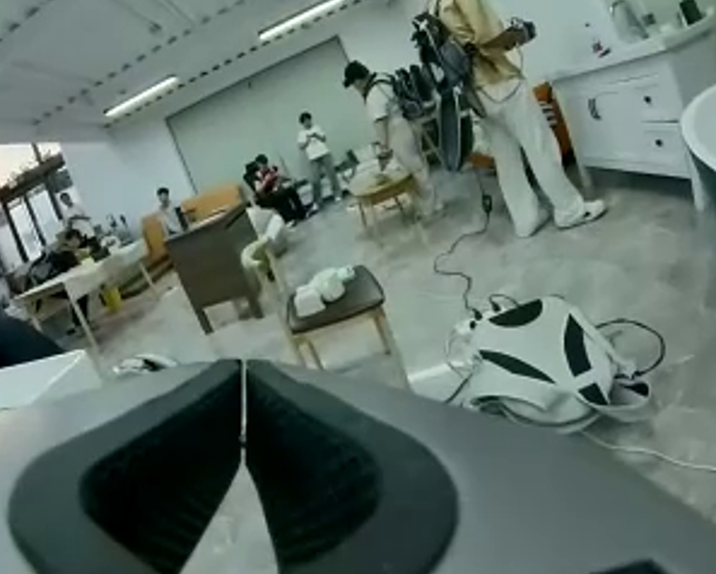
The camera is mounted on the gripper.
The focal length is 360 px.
Relative to the camera, the spot at column 464, row 78 sits at a depth of 1.8 m.
From where the picture was taken, the spot at column 365, row 338 is about 1.9 m away.
Of the spot at column 345, row 27 and the spot at column 210, row 254, the camera is closer to the spot at column 210, row 254.
The spot at column 495, row 107 has a depth from the camera of 1.8 m.
Between the spot at column 251, row 141 and the spot at column 452, row 358, the nearer to the camera turns out to be the spot at column 452, row 358.
